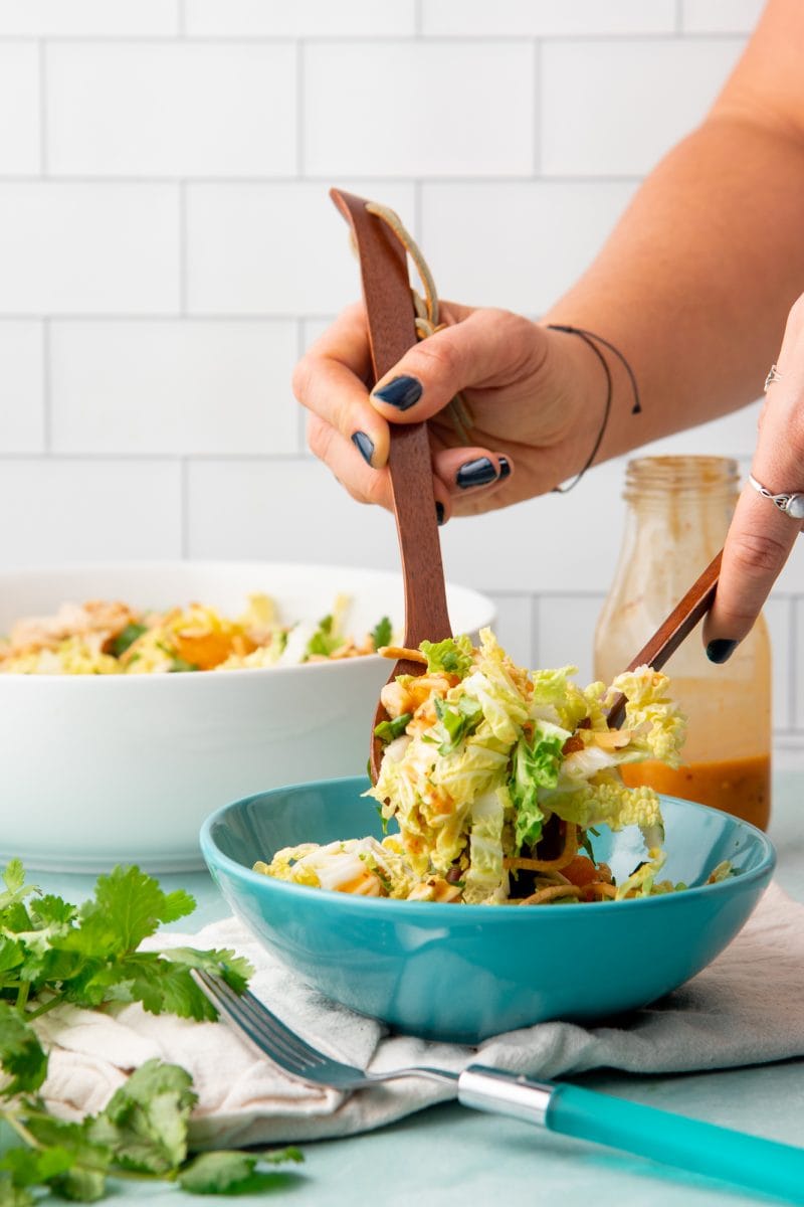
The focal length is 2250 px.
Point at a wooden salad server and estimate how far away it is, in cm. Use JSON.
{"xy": [402, 440], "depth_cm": 78.8}
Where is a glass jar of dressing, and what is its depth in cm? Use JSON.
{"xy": [695, 684], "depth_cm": 80.9}
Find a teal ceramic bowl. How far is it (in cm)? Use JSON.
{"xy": [481, 942], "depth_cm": 59.4}
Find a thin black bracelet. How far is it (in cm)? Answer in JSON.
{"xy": [609, 390], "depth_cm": 91.3}
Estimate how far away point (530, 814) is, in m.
0.619
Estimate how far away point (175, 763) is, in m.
0.771
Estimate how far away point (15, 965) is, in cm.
62.0
